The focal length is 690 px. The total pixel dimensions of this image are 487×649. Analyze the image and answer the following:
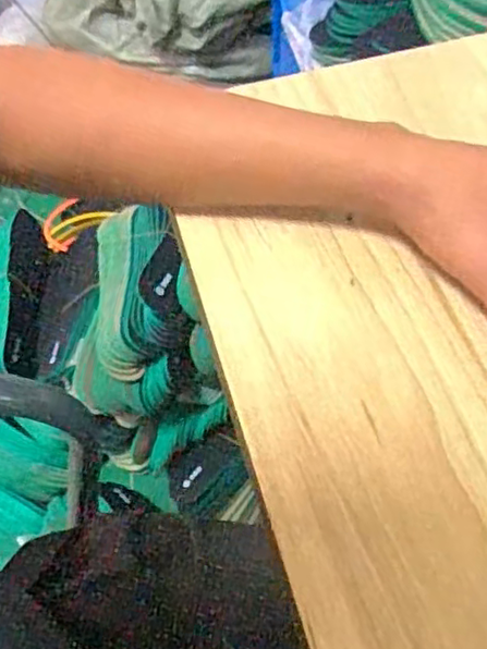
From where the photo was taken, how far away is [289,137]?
33.9 centimetres

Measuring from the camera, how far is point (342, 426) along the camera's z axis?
0.308m

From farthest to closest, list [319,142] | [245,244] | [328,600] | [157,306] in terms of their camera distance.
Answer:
[157,306], [245,244], [319,142], [328,600]

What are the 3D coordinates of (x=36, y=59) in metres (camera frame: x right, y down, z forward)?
(-0.100, -0.127, 0.336)

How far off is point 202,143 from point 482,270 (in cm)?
14.7

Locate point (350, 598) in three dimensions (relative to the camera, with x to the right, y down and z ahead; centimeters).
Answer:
(4.1, 10.7, 26.6)

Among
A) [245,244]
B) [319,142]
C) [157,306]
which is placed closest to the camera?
[319,142]

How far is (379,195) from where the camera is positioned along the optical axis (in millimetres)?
334

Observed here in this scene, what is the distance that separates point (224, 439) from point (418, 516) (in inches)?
27.86

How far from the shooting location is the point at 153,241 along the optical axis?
0.902m

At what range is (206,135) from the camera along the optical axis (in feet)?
1.129

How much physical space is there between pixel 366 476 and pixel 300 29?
666 mm

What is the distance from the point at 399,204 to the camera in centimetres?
33.0

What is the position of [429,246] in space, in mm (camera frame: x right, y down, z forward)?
(88, -37, 332)

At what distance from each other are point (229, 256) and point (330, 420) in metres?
0.110

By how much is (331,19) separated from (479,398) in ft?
1.950

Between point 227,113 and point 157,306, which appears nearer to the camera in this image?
point 227,113

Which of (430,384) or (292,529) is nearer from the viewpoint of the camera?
(292,529)

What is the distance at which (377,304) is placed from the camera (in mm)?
347

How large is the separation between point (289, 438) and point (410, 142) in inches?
5.89

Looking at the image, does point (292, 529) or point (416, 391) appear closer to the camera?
point (292, 529)

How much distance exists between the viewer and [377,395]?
1.039ft

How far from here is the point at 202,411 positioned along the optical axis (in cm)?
98.1
